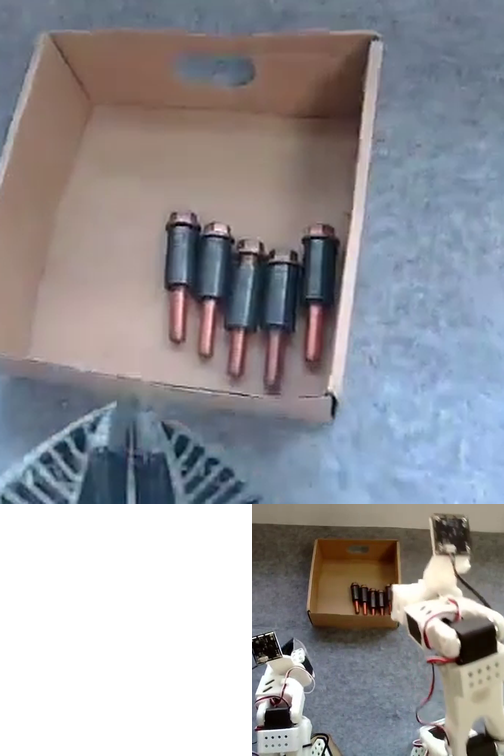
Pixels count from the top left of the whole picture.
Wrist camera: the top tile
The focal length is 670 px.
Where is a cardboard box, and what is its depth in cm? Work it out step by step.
Pixel: (6, 246)
Opposite edges: (144, 396), (190, 34)
Span in the image = √((190 - 144)² + (396 - 34)²) = 365 px
Physical span ≈ 19.6 cm
Depth = focal length × physical span / span in the image = 670 × 19.6 / 365 = 36.0 cm
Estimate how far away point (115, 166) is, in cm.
42.5
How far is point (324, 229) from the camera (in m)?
0.35
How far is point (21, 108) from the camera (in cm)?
37.4
